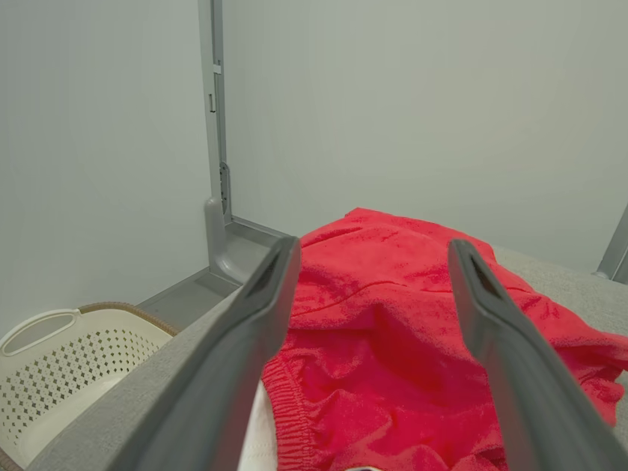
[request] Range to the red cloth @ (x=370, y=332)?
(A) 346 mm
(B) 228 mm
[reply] B
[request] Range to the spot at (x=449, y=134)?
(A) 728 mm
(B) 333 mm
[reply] A
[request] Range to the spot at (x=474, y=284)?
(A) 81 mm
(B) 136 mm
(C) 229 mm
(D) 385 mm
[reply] A
